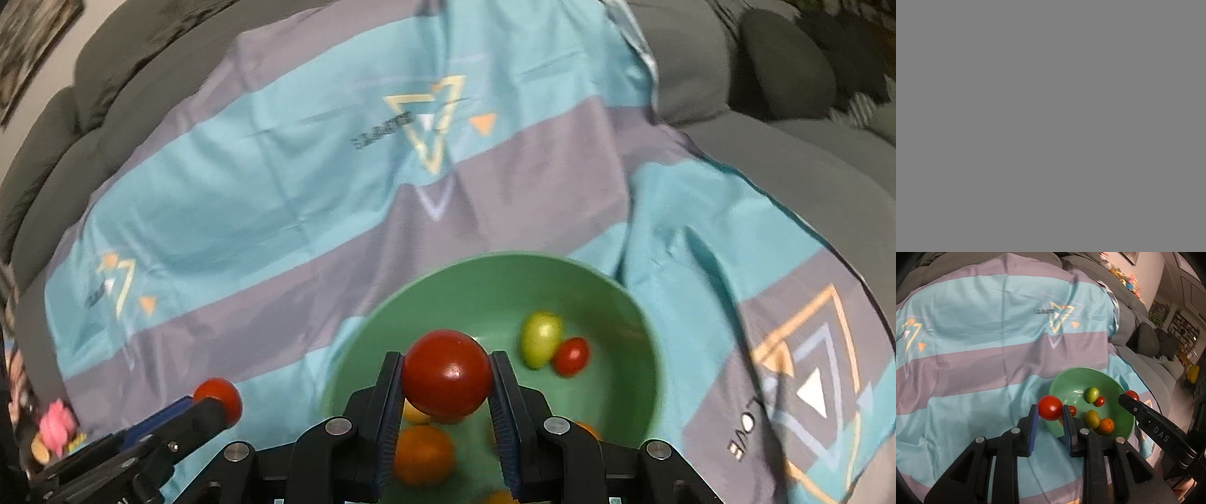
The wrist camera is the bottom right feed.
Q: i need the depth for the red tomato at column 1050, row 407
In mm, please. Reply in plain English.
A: From the lens, the red tomato at column 1050, row 407 is about 118 mm away.
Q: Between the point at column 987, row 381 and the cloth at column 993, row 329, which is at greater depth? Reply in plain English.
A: Checking the point at column 987, row 381 against the cloth at column 993, row 329, the farther from the camera turns out to be the cloth at column 993, row 329.
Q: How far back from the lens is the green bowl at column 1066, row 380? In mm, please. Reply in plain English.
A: From the lens, the green bowl at column 1066, row 380 is about 287 mm away.
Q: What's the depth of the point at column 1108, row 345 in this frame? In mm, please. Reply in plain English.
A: Judging by eye, the point at column 1108, row 345 is 633 mm from the camera.
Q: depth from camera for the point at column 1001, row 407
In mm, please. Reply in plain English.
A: The estimated depth of the point at column 1001, row 407 from the camera is 255 mm.
